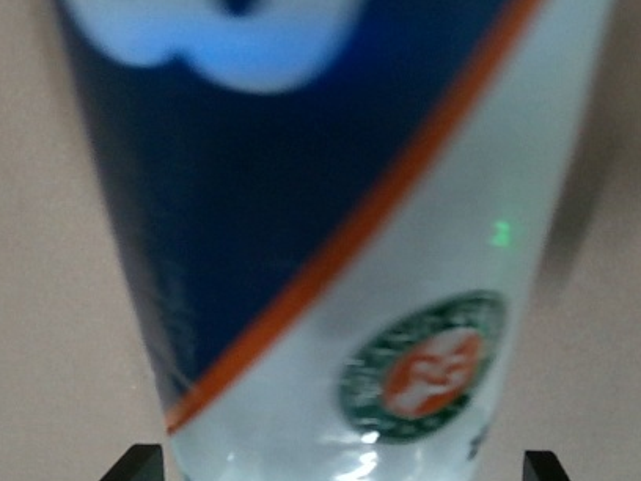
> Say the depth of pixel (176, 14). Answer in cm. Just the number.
10.4
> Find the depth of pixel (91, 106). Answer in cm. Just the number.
13.9
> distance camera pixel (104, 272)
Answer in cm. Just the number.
17.1
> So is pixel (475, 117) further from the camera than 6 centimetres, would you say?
Yes.
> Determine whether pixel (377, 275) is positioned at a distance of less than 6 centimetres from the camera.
No.
